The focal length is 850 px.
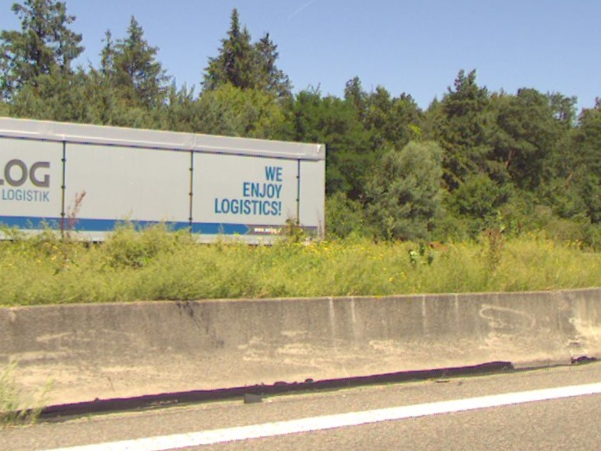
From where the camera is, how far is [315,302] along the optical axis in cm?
850

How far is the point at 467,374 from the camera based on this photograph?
8739 mm

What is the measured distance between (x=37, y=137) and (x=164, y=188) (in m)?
3.88

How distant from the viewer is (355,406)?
6939 millimetres

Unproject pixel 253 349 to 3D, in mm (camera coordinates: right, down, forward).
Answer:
(-453, 1104, 7910)

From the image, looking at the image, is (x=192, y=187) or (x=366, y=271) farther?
(x=192, y=187)

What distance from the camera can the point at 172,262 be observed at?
7552mm

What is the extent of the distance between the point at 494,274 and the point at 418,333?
5.83 feet

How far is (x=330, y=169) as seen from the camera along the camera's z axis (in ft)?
86.7

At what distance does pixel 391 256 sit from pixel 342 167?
1621 centimetres

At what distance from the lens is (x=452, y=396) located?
7.58 m

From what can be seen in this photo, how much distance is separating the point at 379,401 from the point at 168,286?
2.00 m

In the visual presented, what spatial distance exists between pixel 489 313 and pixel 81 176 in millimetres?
13303

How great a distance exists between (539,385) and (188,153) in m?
16.0

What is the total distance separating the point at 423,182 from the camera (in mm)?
50366

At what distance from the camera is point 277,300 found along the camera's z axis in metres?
8.16

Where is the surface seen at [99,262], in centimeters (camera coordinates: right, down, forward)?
(-185, 33, 757)

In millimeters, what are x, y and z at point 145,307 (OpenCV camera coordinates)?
(-1342, 679, 7216)

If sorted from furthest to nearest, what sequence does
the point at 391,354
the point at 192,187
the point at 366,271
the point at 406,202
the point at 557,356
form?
the point at 406,202 → the point at 192,187 → the point at 557,356 → the point at 366,271 → the point at 391,354

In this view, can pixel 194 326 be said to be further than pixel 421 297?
No

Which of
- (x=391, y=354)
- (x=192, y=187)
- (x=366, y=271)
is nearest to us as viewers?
(x=391, y=354)

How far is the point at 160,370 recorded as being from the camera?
7.10 m

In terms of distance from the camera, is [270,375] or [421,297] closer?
[270,375]
